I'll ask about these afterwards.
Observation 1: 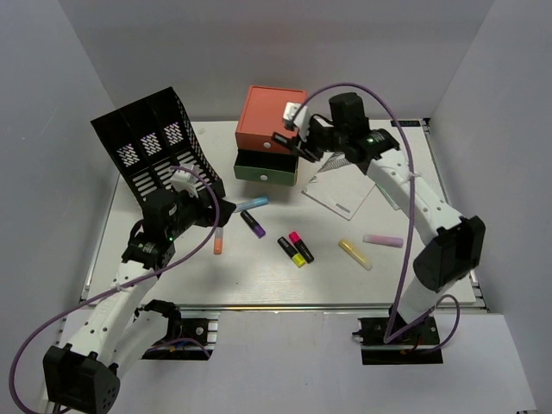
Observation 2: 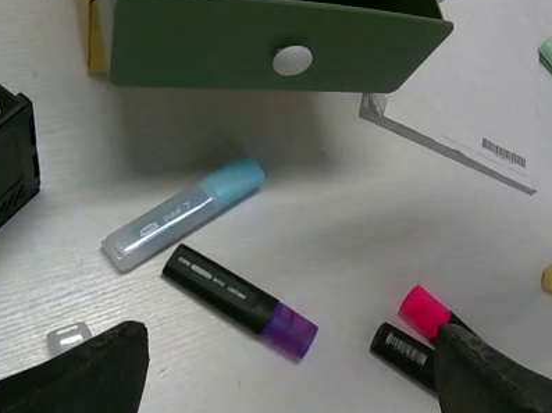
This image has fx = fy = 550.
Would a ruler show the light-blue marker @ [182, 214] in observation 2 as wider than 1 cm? Yes
